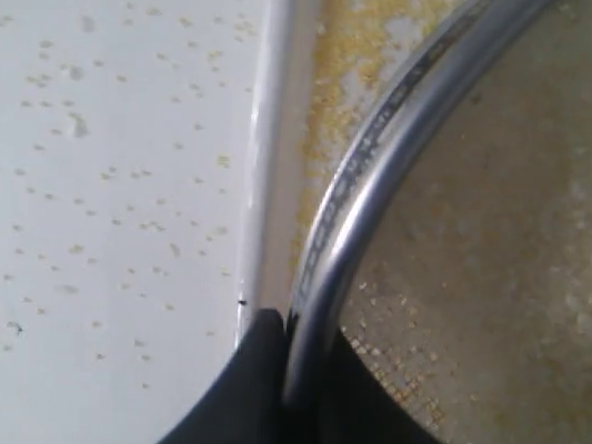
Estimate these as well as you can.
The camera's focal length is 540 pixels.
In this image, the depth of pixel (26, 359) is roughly 17.6 cm.
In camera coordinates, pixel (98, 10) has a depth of 16.0 cm.
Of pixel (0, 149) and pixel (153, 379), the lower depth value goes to pixel (0, 149).
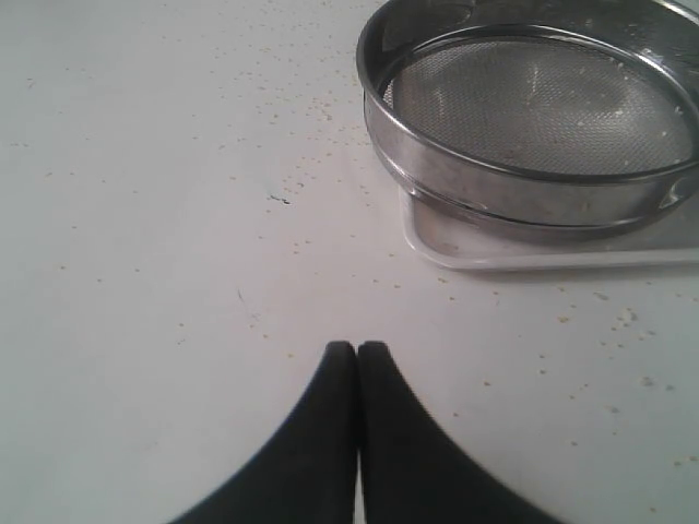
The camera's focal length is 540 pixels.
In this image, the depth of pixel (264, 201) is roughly 31.9 cm.
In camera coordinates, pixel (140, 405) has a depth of 23.8 cm.
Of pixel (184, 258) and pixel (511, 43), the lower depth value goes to pixel (184, 258).
